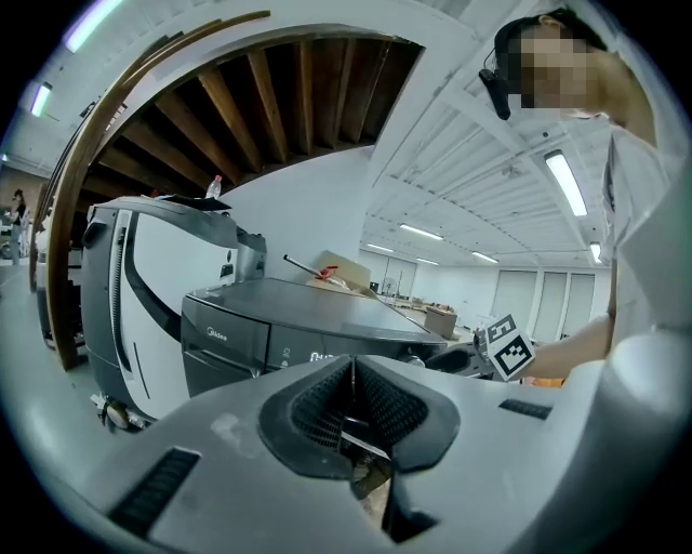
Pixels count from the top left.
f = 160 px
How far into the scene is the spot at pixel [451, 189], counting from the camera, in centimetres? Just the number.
205.3

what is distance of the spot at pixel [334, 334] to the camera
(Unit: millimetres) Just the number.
269

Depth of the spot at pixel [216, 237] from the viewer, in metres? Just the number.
0.505

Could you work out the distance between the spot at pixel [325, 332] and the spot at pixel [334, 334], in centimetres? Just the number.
1.5

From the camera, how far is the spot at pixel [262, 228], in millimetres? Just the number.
1476

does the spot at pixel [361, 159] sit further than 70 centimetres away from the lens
Yes

